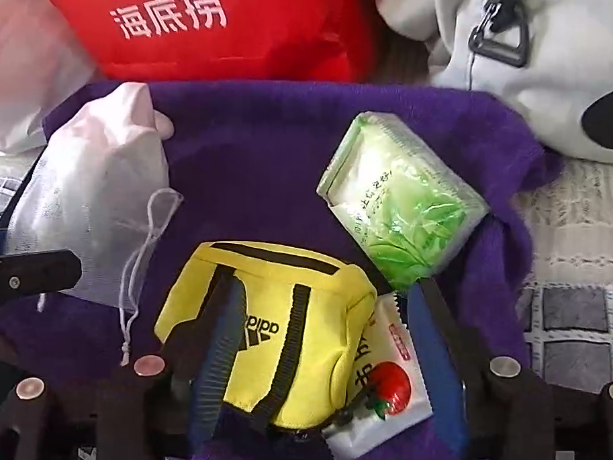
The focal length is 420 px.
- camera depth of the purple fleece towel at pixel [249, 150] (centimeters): 26.1
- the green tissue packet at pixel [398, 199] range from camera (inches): 6.9
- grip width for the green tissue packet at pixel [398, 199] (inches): 2.1
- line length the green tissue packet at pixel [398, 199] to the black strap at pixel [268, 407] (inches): 4.0
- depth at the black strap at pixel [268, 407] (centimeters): 14.6
